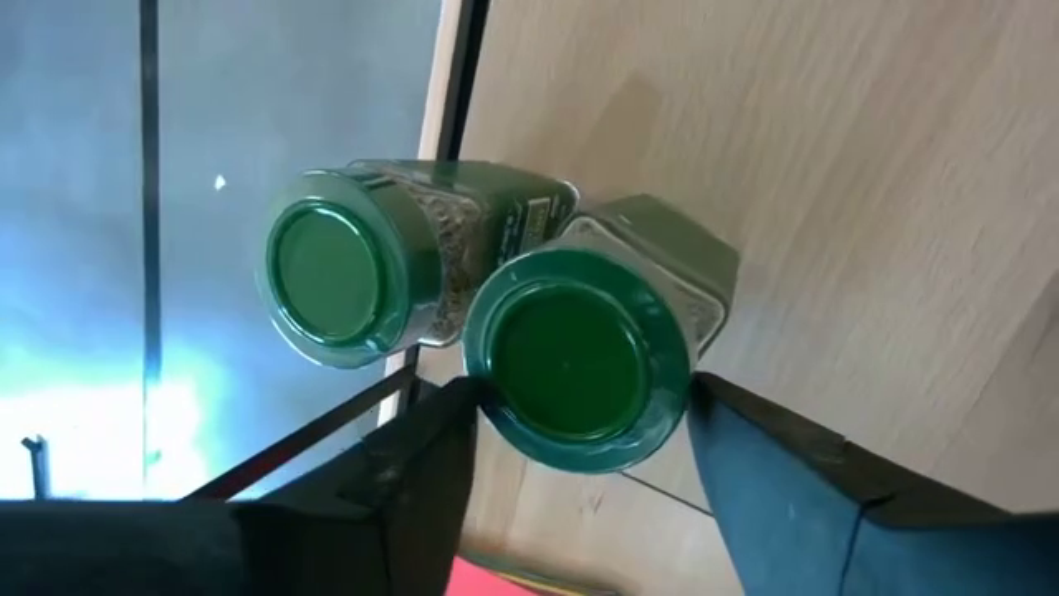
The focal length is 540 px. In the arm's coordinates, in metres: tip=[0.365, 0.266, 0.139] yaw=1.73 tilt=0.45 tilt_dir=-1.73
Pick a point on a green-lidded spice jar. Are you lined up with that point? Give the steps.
Green-lidded spice jar: at (598, 317)
Where the gripper would land: (582, 396)
Offset right in the picture ≈ 0.008 m
Offset up in the picture ≈ 0.021 m
Picture right, in the arm's axes = (cos(yaw), sin(yaw)) = (cos(1.73), sin(1.73)) = (-0.159, 0.987)
Picture up, in the arm's axes = (-sin(yaw), cos(yaw)) = (-0.987, -0.159)
Move = offset right · picture right + offset up · picture up = 0.008 · (-0.159, 0.987) + 0.021 · (-0.987, -0.159) = (-0.022, 0.005) m
New position = tip + move = (0.365, 0.266) + (-0.022, 0.005) = (0.343, 0.271) m
Length of the move = √((-0.022)² + 0.005²) = 0.023 m
Lined up (within 0.02 m)? 0.023 ≥ 0.02, so no
